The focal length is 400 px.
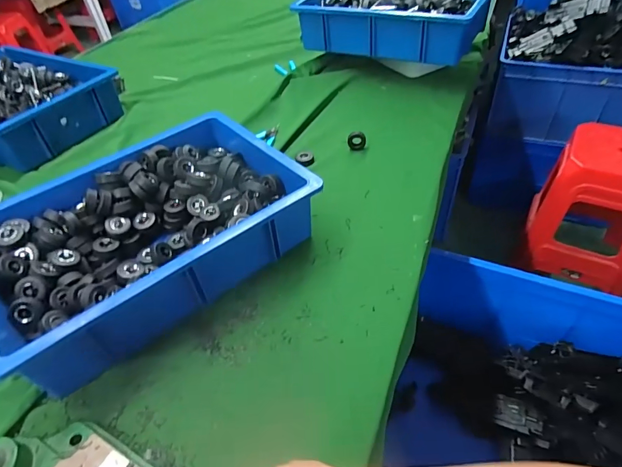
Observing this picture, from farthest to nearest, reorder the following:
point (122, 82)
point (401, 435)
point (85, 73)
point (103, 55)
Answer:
point (103, 55), point (122, 82), point (85, 73), point (401, 435)

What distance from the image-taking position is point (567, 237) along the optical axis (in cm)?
158.1

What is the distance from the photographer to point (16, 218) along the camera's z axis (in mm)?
594

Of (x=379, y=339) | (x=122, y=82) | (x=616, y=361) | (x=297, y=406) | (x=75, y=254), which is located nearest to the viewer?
(x=297, y=406)

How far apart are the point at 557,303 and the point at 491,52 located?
129.6cm

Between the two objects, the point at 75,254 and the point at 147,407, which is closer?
the point at 147,407

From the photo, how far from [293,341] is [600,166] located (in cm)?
105.4

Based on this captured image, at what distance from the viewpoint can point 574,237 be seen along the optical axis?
1.56m

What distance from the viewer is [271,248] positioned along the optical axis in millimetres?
585

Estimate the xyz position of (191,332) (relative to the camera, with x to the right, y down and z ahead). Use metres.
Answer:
(-0.160, 0.133, 0.545)

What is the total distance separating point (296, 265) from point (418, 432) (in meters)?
0.53

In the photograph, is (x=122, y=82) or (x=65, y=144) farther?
(x=122, y=82)

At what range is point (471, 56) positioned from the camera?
1.04 meters

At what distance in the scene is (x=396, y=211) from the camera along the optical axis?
683 mm

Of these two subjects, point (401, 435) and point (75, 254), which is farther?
point (401, 435)

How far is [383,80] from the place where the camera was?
100.3 cm

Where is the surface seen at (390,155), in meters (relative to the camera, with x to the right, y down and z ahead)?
(0.157, -0.154, 0.801)

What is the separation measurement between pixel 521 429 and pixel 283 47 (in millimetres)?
1129

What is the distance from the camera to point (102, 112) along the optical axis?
0.93 m

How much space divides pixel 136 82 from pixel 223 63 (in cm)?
23.9

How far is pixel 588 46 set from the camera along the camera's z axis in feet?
4.07

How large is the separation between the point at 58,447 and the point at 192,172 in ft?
1.35

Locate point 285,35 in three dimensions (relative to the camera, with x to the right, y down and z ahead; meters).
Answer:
(-0.076, -0.603, 1.252)
